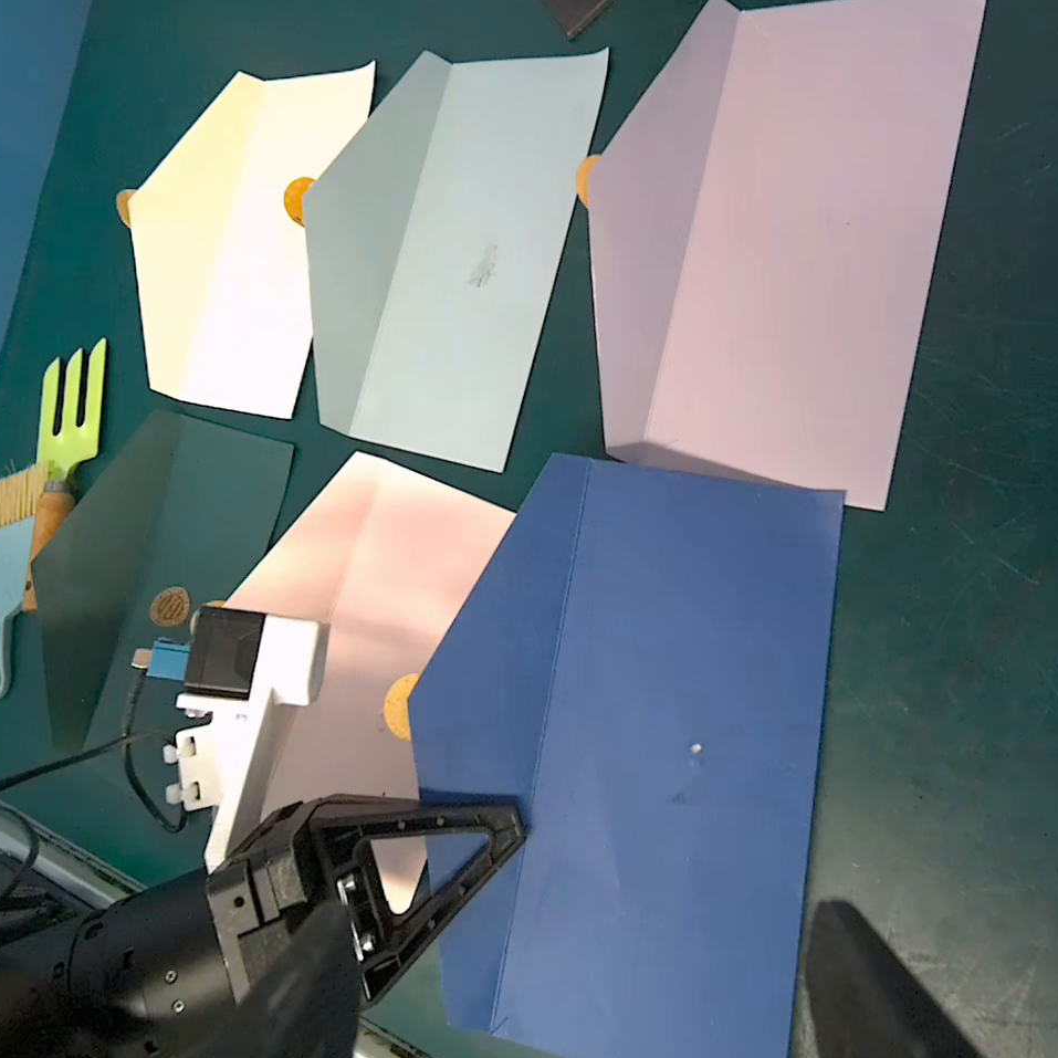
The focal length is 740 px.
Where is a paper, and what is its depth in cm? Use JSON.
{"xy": [771, 179], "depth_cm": 35.3}
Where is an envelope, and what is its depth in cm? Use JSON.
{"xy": [380, 557], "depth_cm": 41.5}
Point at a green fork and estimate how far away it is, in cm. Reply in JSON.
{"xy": [71, 405], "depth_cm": 56.9}
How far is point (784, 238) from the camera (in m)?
0.345
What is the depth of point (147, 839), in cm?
45.9
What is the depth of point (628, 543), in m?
0.334
